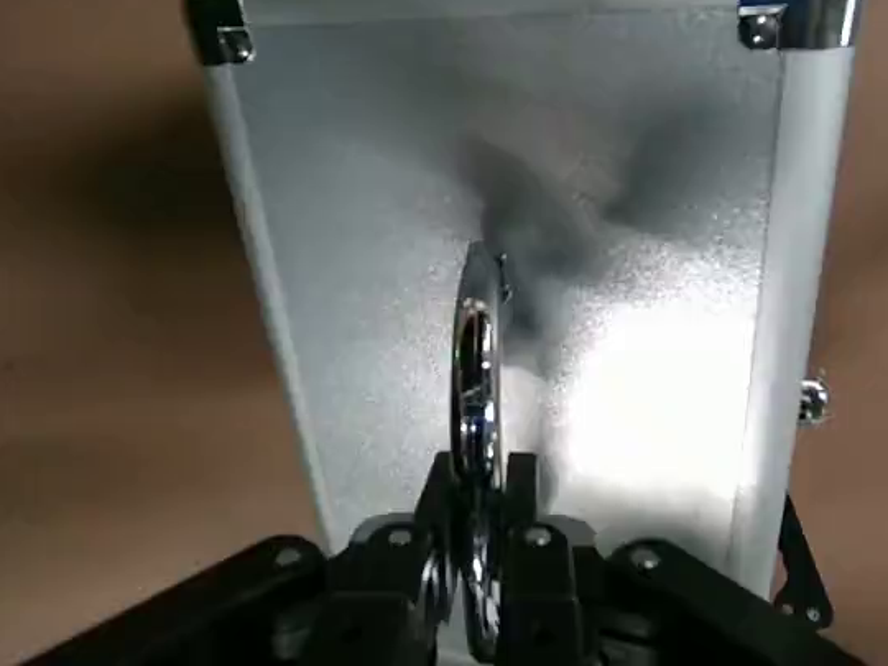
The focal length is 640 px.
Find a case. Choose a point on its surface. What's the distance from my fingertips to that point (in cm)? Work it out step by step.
Where the fingertips would meet: pixel (488, 487), depth ≈ 15.6 cm
Case: pixel (612, 107), depth ≈ 15.0 cm
Forward = object depth − fingertip depth = 15.0 − 15.6 = -0.6 cm
Right of the fingertips ≈ 2.9 cm
Down from the fingertips ≈ -9.1 cm
Distance = √(forward² + right² + down²) = √((-0.6)² + 2.9² + (-9.1)²) = 9.6 cm
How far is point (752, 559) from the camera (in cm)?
20.0
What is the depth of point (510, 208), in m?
0.17
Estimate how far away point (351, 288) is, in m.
0.18
